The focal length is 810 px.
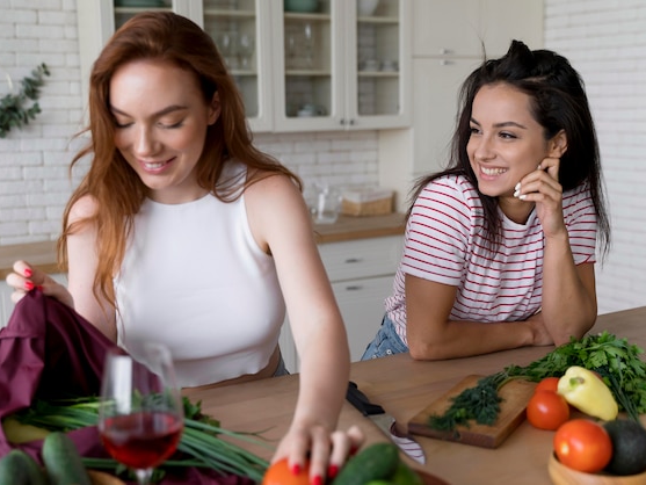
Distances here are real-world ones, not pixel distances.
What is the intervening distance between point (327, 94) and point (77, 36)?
1291mm

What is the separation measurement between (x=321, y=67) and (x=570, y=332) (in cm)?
254

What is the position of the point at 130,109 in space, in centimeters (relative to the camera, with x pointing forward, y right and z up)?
(156, -37, 26)

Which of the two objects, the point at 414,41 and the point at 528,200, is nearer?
the point at 528,200

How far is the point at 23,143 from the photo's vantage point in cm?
386

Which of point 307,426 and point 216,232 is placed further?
point 216,232

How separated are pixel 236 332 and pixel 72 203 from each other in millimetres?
466

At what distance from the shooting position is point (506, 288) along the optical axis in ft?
7.13

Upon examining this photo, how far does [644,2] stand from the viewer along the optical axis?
4.26 meters

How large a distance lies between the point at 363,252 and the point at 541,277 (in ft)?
6.31

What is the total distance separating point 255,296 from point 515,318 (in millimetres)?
779

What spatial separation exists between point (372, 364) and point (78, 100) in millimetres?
2652

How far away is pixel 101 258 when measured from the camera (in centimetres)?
176

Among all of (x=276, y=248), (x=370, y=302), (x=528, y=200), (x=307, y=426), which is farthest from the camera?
(x=370, y=302)

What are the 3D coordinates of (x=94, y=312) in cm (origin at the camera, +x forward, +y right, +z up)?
(182, -52, -16)

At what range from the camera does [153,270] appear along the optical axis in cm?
181

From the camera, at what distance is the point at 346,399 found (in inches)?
63.0

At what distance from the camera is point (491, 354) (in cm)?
199

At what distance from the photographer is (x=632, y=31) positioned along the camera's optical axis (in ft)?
14.2

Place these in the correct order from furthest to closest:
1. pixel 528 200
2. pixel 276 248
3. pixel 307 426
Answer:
pixel 528 200, pixel 276 248, pixel 307 426

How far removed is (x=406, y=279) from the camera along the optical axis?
208cm

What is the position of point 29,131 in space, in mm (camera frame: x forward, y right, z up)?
(3868, -1409, 532)
